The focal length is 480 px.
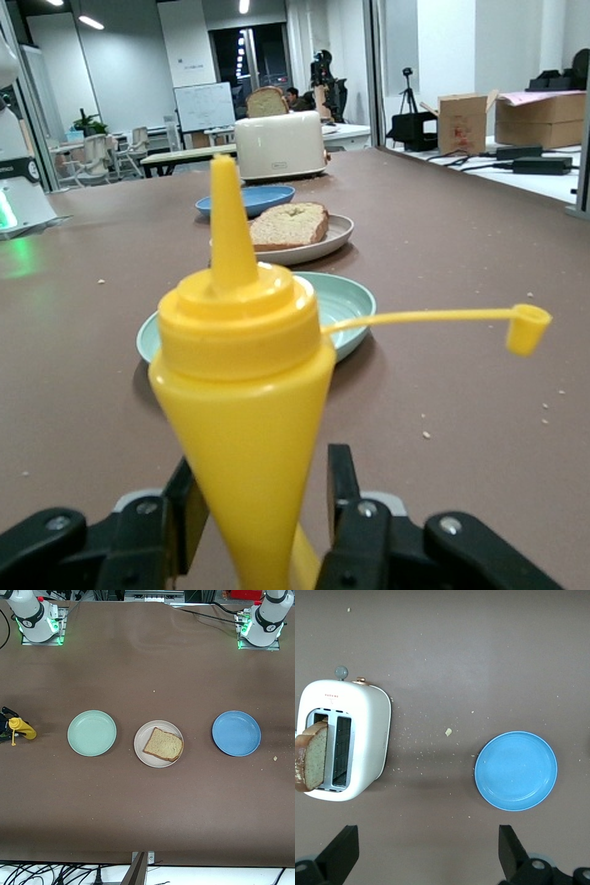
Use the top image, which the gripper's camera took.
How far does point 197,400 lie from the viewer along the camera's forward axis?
0.323 feet

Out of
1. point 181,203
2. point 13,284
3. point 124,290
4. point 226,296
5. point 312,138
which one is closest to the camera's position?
point 226,296

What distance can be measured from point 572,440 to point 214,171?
0.254 m

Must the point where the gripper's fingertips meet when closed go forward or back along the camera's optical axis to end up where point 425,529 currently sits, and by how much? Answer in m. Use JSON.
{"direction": "back", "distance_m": 0.057}

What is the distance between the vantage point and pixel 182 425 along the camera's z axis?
0.345 feet

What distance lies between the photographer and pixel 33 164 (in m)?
1.042

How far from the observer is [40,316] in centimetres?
53.6

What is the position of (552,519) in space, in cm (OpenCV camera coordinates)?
(11.7, 10.2, 21.1)

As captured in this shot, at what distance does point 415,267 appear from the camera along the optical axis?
53.6cm

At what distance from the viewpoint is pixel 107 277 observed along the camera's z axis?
2.107 feet

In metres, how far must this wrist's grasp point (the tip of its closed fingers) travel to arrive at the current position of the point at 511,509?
0.129

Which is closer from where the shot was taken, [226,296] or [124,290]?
[226,296]

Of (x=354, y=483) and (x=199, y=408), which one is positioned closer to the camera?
(x=199, y=408)

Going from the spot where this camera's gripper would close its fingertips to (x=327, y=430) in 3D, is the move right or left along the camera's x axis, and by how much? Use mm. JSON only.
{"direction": "right", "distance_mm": 28}

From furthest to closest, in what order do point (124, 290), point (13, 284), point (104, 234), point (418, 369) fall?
1. point (104, 234)
2. point (13, 284)
3. point (124, 290)
4. point (418, 369)

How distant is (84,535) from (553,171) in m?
1.092

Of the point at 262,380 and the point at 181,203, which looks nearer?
the point at 262,380

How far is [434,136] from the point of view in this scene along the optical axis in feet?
5.126

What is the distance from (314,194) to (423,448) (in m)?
0.838

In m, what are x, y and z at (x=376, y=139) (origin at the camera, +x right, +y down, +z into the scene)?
(0.297, -0.565, 1.723)

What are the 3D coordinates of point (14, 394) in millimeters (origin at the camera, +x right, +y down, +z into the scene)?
(-223, 80, 378)

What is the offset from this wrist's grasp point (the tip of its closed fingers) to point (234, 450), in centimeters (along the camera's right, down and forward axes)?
(-0.5, -2.6, -5.9)

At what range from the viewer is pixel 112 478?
27.3cm

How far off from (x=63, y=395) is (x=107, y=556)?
30.7 cm

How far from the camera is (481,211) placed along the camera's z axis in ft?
2.414

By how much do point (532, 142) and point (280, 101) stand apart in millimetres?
745

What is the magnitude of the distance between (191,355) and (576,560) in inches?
7.59
